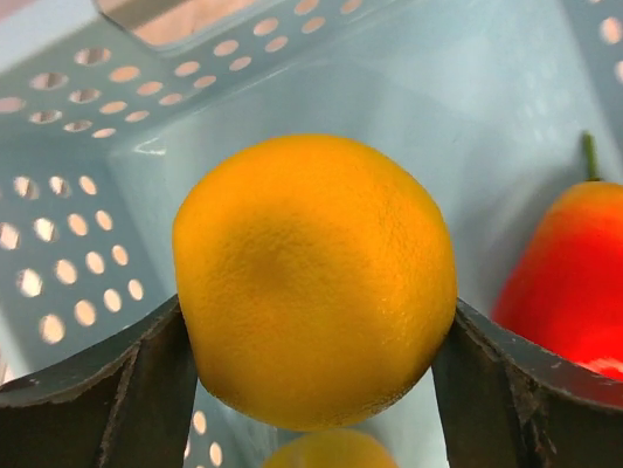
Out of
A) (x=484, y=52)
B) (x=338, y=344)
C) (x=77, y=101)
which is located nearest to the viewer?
(x=338, y=344)

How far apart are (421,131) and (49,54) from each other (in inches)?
5.00

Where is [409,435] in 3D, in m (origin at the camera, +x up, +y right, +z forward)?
(-0.087, 0.042, 0.193)

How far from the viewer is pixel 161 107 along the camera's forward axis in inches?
6.78

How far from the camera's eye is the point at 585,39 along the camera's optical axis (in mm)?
164

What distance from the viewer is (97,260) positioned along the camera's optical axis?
164 millimetres

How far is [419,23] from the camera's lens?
175 millimetres

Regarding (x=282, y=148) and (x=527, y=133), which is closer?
(x=282, y=148)

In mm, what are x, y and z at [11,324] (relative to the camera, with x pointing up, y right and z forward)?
(-24, -79, 118)

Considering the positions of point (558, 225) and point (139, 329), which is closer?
point (139, 329)

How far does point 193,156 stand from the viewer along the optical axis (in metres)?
0.191

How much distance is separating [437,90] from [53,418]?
16.4 centimetres

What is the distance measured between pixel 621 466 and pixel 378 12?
0.162 meters

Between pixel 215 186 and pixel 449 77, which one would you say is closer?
pixel 215 186

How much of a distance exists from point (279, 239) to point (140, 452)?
5.1cm

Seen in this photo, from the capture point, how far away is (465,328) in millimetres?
108

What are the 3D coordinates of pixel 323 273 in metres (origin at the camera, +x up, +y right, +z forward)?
(-0.008, 0.002, 0.095)

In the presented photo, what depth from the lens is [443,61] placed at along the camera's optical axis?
17.6 cm

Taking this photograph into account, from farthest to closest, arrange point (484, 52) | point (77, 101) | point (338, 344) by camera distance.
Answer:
point (484, 52), point (77, 101), point (338, 344)

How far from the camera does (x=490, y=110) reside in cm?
17.6

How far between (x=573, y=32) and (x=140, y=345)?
0.180 m

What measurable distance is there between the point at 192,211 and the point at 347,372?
4.9cm

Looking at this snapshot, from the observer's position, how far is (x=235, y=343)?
0.099m
